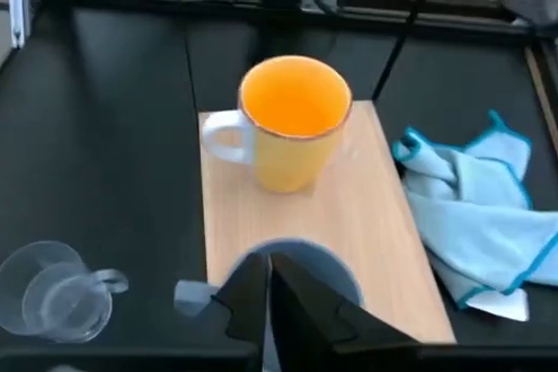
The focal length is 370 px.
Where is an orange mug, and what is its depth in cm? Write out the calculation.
Pixel: (289, 117)
Edge pixels: (251, 164), (317, 61)
Size in the image = √((317 − 251)² + (164 − 61)²) = 122 px
True size ≈ 9.9 cm
Depth = focal length × true size ÷ size in the image = 370 × 9.9 ÷ 122 = 30.0 cm
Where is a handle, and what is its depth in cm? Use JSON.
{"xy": [223, 120], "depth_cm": 29.8}
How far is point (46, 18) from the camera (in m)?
0.561
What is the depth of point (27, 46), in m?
0.531
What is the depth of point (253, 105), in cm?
30.1
